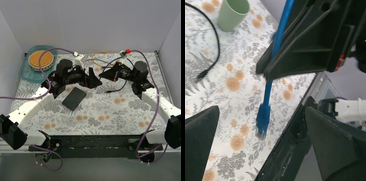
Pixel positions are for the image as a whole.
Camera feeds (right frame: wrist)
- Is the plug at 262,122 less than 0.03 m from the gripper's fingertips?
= Yes
